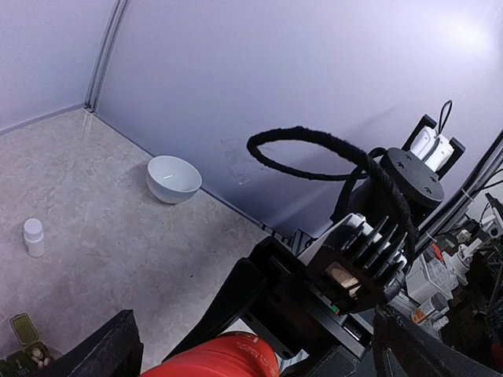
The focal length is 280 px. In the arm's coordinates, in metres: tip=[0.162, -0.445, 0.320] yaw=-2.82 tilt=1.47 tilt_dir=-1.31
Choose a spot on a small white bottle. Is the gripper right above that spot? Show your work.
Small white bottle: pixel (34, 231)
Where the gripper would land: (234, 344)
Gap right in the picture ≈ -0.216 m
Gap up in the picture ≈ 0.174 m
Picture right, in the arm's axes = (cos(yaw), sin(yaw)) = (cos(-2.82), sin(-2.82)) = (-0.949, -0.316)
Picture up, in the arm's axes = (-sin(yaw), cos(yaw)) = (0.316, -0.949)
Move = gap right × picture right + gap up × picture up = -0.216 × (-0.949, -0.316) + 0.174 × (0.316, -0.949) = (0.260, -0.097) m
Target = tip + move = (0.162, -0.445) + (0.260, -0.097) = (0.422, -0.542) m
Distance to move = √(0.260² + (-0.097)²) = 0.278 m
Lined up (within 0.02 m)? 0.278 ≥ 0.02, so no
